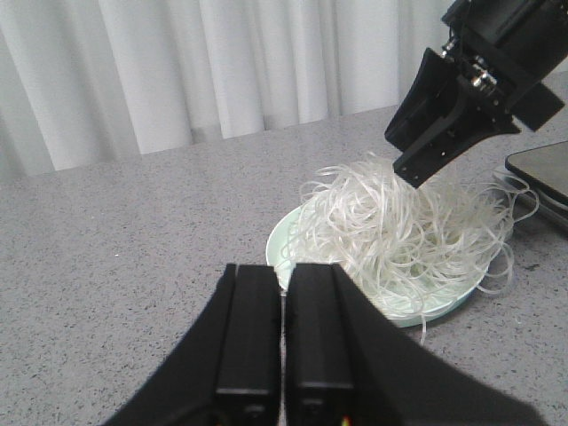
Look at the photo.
Query: is the spot at pixel (117, 297) more distant from the lens than the spot at pixel (74, 35)
Write 1 for yes and 0 for no.
Result: 0
Query: is the spot at pixel (304, 298) more distant from the lens than the spot at pixel (526, 269)
Write 1 for yes and 0 for no.
Result: 0
Query: is the spot at pixel (467, 35) more distant from the lens than the spot at pixel (316, 387)
Write 1 for yes and 0 for no.
Result: 1
Query: Looking at this photo, what's the depth of the spot at pixel (184, 394)?
Result: 6.7 cm.
Query: What is the true 3D distance from the spot at pixel (184, 394) to the spot at pixel (467, 35)?
Result: 26.6 cm.
